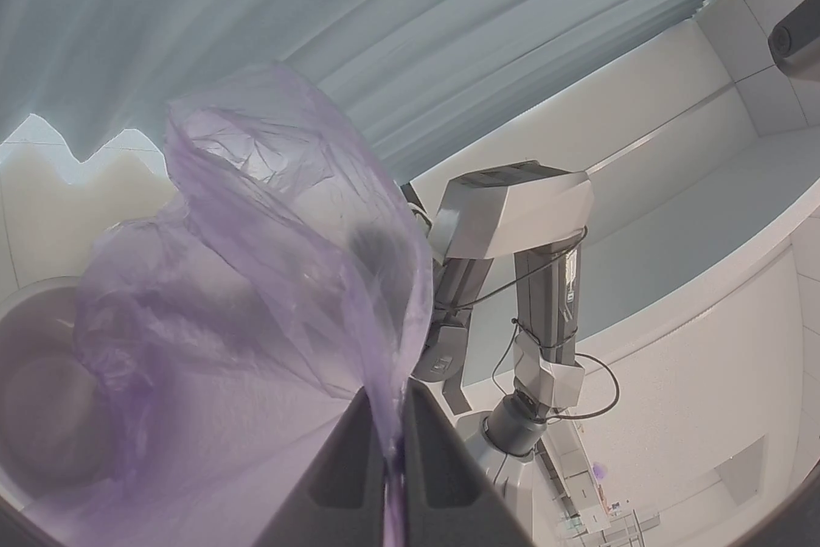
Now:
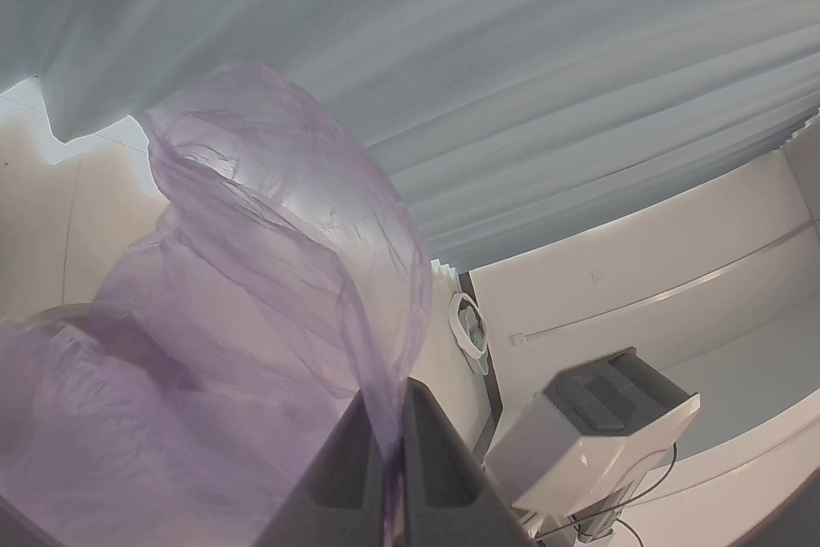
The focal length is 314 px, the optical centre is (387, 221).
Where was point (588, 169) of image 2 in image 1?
[496, 55]
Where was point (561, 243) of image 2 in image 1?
[490, 135]
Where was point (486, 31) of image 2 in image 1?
out of view
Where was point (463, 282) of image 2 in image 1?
[406, 193]
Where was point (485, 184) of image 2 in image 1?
[397, 87]
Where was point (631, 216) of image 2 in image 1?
[552, 98]
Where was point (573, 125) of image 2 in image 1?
[469, 12]
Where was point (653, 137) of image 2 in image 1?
[554, 14]
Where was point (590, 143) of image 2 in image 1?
[491, 28]
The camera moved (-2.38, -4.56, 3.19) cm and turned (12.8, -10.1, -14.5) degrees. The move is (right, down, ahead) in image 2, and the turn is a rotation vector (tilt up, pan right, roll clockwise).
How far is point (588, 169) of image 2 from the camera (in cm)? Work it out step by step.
Same point in image 1: (496, 55)
Lens distortion: too large to triangulate
Depth: about 92.4 cm
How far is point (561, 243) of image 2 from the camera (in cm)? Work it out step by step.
Same point in image 1: (490, 135)
Lens distortion: too large to triangulate
Depth: about 188.4 cm
